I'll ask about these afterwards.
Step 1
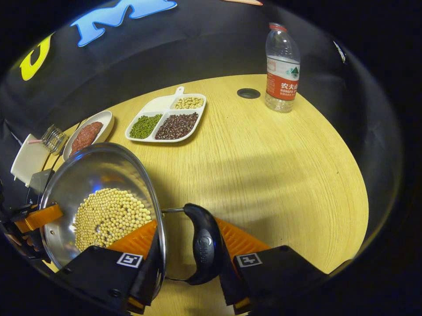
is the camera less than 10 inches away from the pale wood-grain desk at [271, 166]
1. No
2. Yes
2
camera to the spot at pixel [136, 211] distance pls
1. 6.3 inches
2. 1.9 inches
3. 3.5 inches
1
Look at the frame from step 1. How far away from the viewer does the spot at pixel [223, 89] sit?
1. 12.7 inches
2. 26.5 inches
1
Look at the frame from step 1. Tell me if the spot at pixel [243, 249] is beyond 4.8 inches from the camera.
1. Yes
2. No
2
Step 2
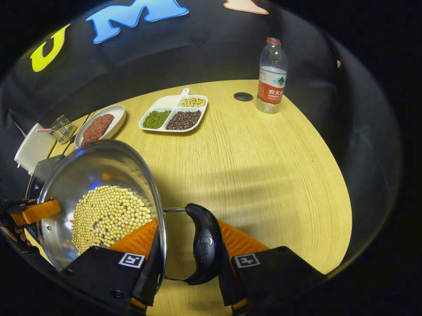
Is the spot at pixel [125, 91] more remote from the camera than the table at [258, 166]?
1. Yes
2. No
1
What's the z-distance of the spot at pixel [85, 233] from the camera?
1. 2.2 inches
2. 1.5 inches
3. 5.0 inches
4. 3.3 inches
3
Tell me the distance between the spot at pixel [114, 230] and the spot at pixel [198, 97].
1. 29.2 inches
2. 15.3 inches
2
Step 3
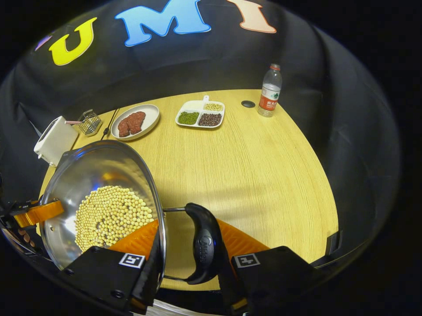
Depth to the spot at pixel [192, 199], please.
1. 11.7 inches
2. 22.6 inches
1
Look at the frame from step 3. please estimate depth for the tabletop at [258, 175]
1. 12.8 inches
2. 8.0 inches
1
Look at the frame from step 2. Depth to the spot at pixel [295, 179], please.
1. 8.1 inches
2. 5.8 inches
1
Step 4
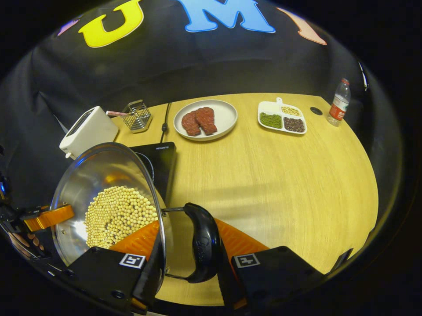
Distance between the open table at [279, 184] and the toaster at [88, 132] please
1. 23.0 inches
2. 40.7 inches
1
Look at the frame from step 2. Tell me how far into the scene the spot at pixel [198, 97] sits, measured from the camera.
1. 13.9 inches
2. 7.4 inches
1
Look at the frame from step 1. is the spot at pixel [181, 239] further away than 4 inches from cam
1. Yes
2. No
1
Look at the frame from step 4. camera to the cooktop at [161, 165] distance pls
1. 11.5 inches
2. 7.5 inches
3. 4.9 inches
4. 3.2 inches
1
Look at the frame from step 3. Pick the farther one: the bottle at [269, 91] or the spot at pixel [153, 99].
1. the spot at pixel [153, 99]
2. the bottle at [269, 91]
1
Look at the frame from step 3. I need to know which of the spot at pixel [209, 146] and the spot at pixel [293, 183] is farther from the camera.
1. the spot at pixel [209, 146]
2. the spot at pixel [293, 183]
1
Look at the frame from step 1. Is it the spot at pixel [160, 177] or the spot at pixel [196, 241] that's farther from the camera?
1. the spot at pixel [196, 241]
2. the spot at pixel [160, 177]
2
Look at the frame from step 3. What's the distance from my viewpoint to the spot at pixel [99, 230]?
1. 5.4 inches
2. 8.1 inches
1
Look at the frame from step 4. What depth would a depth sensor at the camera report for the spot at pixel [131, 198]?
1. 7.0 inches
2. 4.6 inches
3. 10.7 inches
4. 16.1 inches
1
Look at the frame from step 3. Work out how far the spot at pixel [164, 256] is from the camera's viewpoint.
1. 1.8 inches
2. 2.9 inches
2
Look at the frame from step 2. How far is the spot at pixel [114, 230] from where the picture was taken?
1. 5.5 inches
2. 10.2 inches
1
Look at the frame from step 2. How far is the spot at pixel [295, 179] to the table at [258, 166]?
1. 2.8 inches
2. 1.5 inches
1
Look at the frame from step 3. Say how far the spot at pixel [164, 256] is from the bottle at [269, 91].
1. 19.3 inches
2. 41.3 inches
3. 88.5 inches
1
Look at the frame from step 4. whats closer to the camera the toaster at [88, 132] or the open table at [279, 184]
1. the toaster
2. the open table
2
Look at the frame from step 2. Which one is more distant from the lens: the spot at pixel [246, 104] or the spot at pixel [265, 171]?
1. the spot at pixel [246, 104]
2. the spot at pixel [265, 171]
1
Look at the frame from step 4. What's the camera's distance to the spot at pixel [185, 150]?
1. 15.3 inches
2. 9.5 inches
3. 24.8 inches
1
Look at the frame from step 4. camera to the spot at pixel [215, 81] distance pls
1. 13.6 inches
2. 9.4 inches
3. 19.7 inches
3
